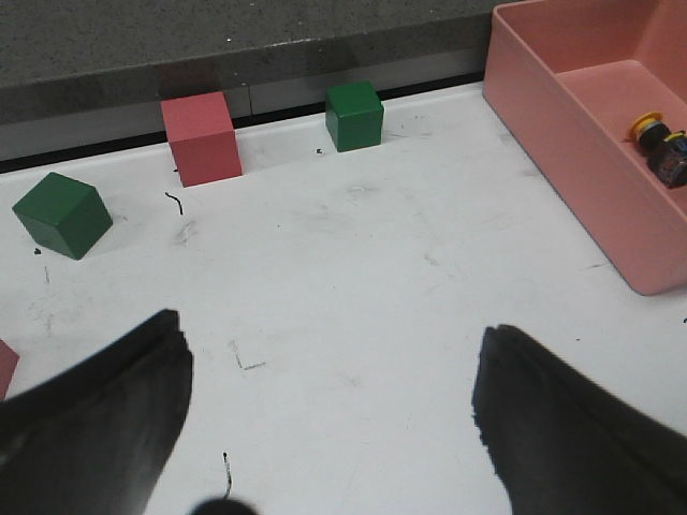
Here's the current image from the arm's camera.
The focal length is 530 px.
(1) If the arm on the image's left takes whichever of the two is further left, which does it take, the green cube located at column 62, row 214 or the pink cube located at column 199, row 126?
Solution: The green cube
(2) A guess about which side of the green cube located at column 62, row 214 the pink cube located at column 199, row 126 is on turned out correct. Which side was guessed, left or right?
Solution: Right
(3) Should someone behind the camera, looking the same way, grab the pink bin located at column 578, row 67 with their left or right hand if they want to reach across their body?
Solution: Left
